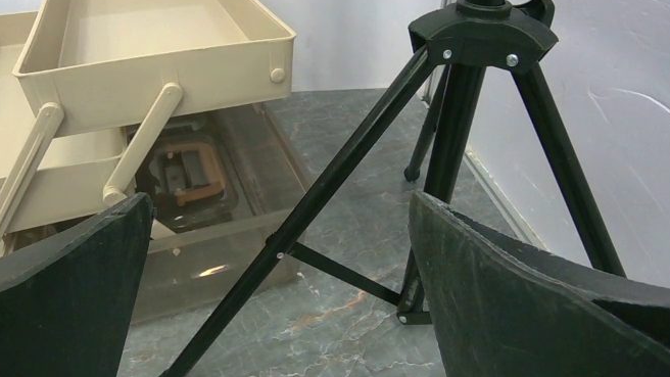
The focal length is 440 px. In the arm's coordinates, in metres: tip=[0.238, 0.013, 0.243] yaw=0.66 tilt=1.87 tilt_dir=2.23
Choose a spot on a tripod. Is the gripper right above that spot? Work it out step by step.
Tripod: pixel (481, 33)
Spot straight below the gripper: below the picture
Gap right in the picture ≈ 0.097 m
Gap up in the picture ≈ 0.094 m
Picture right, in the arm's axes = (cos(yaw), sin(yaw)) = (cos(0.66), sin(0.66)) = (0.790, 0.613)
Picture up, in the arm's axes = (-sin(yaw), cos(yaw)) = (-0.613, 0.790)
Move = gap right × picture right + gap up × picture up = 0.097 × (0.790, 0.613) + 0.094 × (-0.613, 0.790) = (0.019, 0.134) m
New position = tip + move = (0.238, 0.013) + (0.019, 0.134) = (0.257, 0.147) m
Distance to move = √(0.019² + 0.134²) = 0.135 m
Lined up (within 0.02 m)? 0.135 ≥ 0.02, so no
